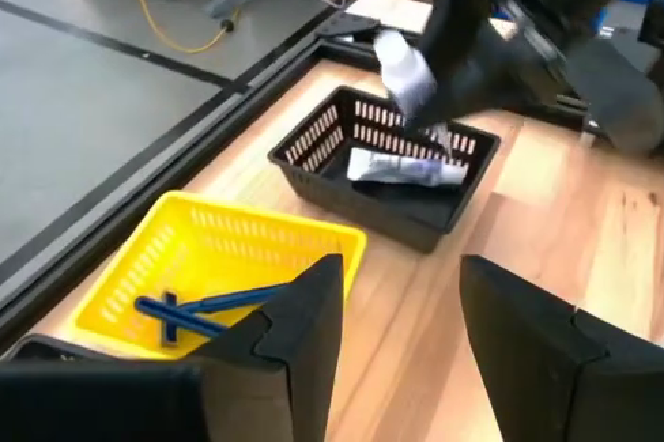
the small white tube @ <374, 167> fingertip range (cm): 27.1
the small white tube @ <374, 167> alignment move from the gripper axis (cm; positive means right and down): [-0.2, 4.6]
